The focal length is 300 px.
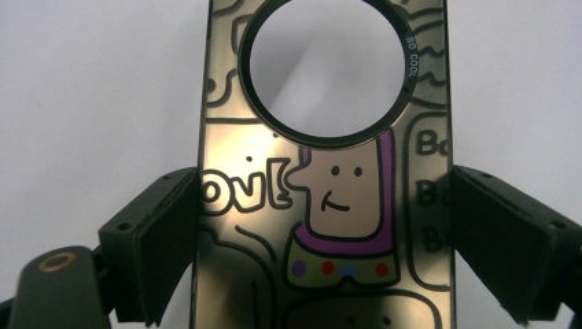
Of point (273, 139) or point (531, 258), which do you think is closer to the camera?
point (531, 258)

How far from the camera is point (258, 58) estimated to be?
0.131m

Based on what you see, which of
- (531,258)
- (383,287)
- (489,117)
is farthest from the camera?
(489,117)

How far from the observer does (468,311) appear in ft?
0.363

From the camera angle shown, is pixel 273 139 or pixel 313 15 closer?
pixel 273 139

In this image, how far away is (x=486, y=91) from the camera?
0.129 m

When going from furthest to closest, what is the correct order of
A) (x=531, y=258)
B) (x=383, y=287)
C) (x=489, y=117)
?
(x=489, y=117) → (x=383, y=287) → (x=531, y=258)

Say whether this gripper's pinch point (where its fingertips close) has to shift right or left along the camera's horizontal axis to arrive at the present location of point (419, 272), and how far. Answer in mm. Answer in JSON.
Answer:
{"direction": "right", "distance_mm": 24}

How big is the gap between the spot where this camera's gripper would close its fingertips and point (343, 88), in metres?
0.044

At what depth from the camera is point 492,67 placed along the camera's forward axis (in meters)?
0.131

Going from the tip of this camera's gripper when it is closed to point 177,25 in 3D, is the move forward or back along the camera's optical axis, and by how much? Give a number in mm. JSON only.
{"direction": "forward", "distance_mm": 21}

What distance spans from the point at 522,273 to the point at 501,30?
0.398 feet

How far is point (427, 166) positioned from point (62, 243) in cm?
13.5

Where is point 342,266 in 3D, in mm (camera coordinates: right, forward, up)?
(14, 79, -27)

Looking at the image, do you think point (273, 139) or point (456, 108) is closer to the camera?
point (273, 139)

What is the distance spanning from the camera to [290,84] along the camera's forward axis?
12.8cm

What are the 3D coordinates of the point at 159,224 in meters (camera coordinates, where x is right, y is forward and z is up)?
(-0.028, 0.065, -0.013)

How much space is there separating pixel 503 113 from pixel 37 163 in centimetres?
19.7

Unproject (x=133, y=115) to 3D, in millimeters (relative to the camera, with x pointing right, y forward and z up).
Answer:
(-66, 125, 20)

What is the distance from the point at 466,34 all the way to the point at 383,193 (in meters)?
0.101

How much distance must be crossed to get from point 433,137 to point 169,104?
0.337 ft

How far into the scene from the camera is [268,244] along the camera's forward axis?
80mm

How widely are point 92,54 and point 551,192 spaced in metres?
0.203

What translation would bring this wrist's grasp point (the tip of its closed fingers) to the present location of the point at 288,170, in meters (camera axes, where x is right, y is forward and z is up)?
(-0.011, -0.030, 0.005)

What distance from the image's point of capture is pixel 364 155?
0.082 metres

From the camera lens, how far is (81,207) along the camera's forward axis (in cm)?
11.8

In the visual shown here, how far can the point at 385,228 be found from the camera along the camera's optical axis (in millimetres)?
80
